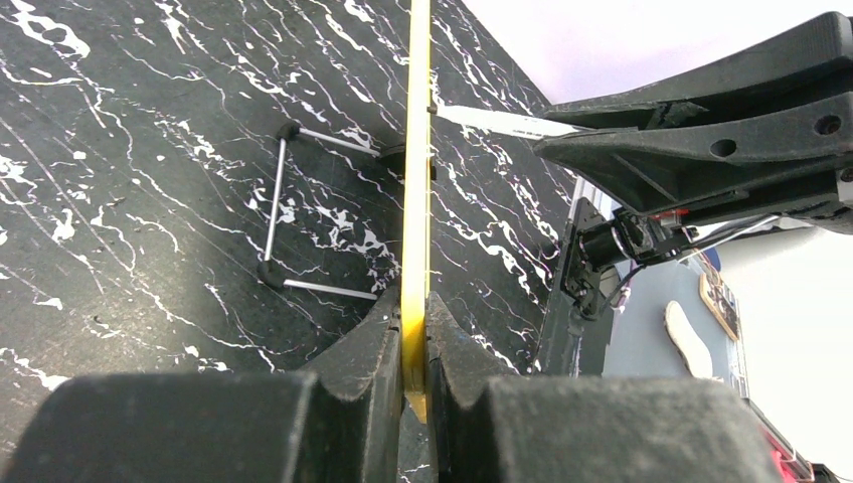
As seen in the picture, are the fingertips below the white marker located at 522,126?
Yes

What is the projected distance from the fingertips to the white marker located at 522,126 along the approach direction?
Approximately 3.9 inches

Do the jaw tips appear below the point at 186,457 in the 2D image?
No

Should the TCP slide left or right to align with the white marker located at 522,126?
Right

